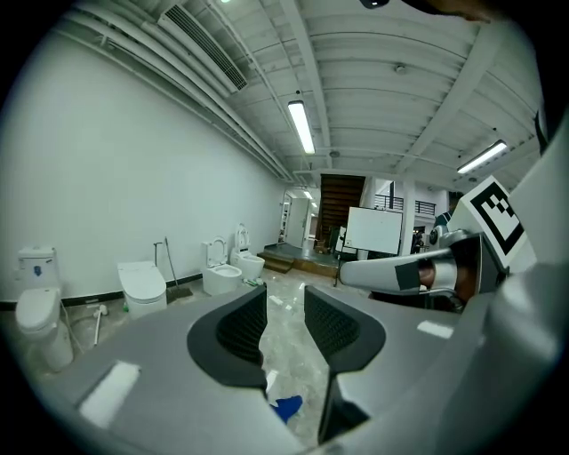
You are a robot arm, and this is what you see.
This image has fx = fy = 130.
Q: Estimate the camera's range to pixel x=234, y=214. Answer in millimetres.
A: 2562 mm
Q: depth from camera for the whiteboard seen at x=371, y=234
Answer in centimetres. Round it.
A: 246 cm
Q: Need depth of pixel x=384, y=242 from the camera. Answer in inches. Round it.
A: 93 in
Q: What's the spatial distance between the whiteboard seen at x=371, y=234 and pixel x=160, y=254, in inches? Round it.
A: 139 in
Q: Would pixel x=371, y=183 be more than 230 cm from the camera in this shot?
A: yes
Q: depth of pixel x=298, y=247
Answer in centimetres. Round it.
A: 490 cm
